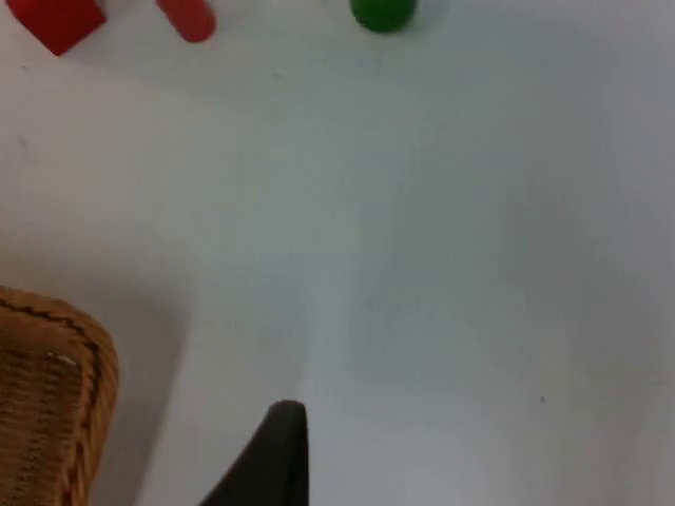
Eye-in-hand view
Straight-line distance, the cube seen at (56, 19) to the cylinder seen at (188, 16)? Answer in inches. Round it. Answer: approximately 4 inches
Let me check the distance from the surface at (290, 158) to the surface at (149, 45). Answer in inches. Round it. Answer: approximately 6 inches
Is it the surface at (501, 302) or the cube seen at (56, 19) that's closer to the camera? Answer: the surface at (501, 302)
